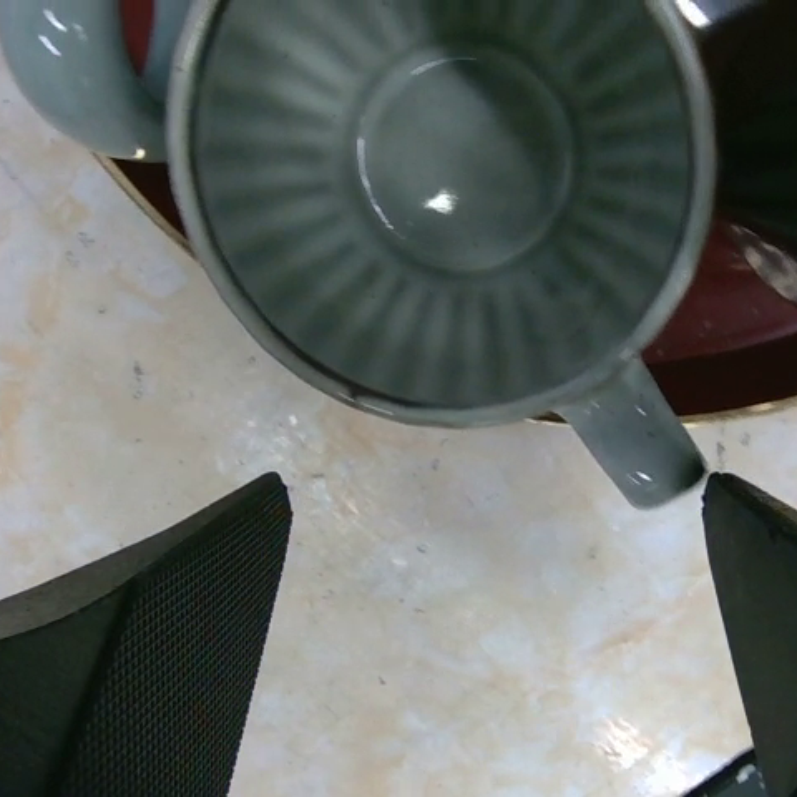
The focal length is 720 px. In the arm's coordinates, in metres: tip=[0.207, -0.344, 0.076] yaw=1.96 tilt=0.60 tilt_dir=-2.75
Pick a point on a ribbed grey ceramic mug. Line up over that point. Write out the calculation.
Ribbed grey ceramic mug: pixel (440, 153)
Going straight down, the gripper lands at: (496, 408)
Offset right in the picture ≈ -0.014 m
Offset up in the picture ≈ 0.069 m
Picture right, in the arm's axes = (cos(yaw), sin(yaw)) = (cos(1.96), sin(1.96)) = (-0.379, 0.925)
Picture up, in the arm's axes = (-sin(yaw), cos(yaw)) = (-0.925, -0.379)
Move = offset right * picture right + offset up * picture up = -0.014 * (-0.379, 0.925) + 0.069 * (-0.925, -0.379) = (-0.059, -0.039) m
Target = tip + move = (0.207, -0.344) + (-0.059, -0.039) = (0.148, -0.383) m
Distance to move = sqrt((-0.059)^2 + (-0.039)^2) = 0.071 m
Lined up before moving (within 0.02 m)? 0.071 >= 0.02, so no
